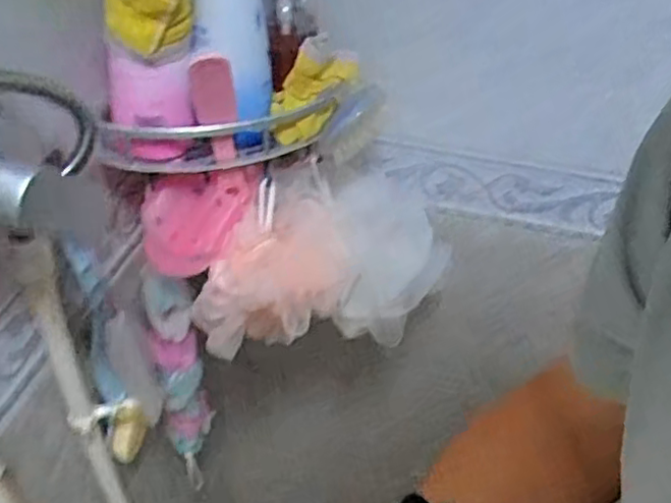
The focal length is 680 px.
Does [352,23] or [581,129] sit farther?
[581,129]

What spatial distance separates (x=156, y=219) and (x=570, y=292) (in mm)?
493

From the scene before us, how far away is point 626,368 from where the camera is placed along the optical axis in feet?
1.048

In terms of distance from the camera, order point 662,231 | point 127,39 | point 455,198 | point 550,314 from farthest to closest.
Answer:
point 550,314 > point 455,198 > point 127,39 > point 662,231

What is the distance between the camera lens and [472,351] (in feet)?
3.043

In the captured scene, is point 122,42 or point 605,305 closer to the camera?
point 605,305

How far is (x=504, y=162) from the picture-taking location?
0.690m

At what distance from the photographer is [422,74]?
0.623 metres

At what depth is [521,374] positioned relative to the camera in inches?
36.19

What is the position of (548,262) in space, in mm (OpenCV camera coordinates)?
(252, 13, 790)

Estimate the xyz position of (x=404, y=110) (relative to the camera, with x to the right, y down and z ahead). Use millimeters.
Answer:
(65, -133, 636)

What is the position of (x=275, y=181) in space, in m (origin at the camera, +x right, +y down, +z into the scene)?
(-0.055, -0.064, 0.626)

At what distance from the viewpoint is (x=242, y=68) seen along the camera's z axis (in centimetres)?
60.4

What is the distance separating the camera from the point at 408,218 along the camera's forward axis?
0.664 metres

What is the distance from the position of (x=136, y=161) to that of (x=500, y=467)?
14.61 inches

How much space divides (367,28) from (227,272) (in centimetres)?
24.8

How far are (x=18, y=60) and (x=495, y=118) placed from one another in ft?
1.361

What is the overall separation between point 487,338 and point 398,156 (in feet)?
1.150

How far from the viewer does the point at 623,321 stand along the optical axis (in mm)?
319

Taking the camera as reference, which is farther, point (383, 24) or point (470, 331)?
point (470, 331)

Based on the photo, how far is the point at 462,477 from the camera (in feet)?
1.376

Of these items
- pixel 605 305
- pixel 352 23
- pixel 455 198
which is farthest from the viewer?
pixel 455 198

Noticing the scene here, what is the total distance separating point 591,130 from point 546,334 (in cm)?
31.0
